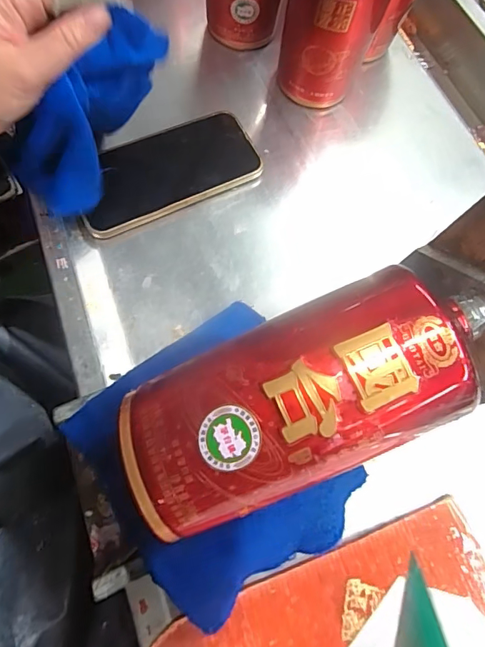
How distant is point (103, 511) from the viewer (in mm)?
306

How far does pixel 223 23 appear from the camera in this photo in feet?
1.282

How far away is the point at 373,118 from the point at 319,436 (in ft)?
1.135

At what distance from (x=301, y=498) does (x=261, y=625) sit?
0.275 feet

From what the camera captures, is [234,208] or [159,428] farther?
[234,208]

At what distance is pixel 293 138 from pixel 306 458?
30.0 centimetres

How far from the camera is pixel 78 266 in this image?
352 millimetres

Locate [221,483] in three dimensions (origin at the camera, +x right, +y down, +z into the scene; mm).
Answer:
(-9, 67, 221)

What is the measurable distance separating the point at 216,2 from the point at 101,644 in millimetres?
520

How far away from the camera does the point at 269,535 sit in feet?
0.926

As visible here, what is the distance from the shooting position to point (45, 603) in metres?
0.330

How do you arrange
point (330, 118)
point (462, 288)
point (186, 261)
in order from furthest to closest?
point (330, 118), point (186, 261), point (462, 288)

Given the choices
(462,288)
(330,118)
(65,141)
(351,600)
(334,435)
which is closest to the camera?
(334,435)

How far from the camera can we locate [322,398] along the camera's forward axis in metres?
0.212

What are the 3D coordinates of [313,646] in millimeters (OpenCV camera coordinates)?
(43, 180, 306)

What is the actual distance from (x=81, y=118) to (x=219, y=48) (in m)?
0.240

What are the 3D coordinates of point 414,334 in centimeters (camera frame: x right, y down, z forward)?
(8.0, 0.3, 20.8)

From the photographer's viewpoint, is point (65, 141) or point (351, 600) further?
point (351, 600)

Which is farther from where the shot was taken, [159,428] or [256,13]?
[256,13]

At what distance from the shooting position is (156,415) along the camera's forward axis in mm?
229

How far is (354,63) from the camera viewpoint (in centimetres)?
35.7

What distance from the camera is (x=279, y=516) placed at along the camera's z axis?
0.280 meters

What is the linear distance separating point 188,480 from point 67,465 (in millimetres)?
156
